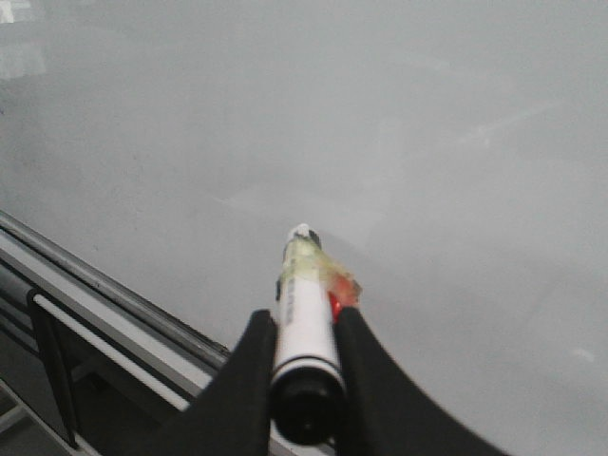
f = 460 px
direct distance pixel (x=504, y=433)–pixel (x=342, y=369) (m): 0.178
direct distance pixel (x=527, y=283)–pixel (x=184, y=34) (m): 0.207
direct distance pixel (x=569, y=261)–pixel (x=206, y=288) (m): 0.228
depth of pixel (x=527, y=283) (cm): 19.0
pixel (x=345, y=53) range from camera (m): 0.200
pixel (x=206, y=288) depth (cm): 32.6
